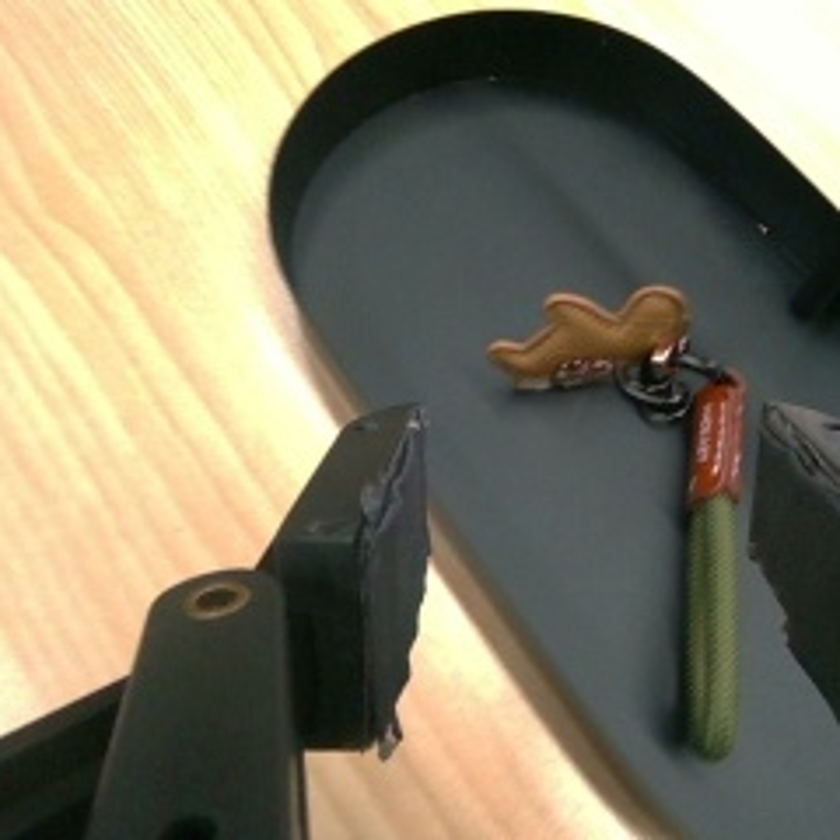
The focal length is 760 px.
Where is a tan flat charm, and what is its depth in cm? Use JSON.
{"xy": [593, 330], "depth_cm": 21.2}
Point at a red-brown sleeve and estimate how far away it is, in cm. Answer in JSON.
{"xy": [712, 435], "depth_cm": 21.5}
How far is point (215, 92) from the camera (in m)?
0.275
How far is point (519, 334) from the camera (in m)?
0.246
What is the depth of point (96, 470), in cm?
21.9
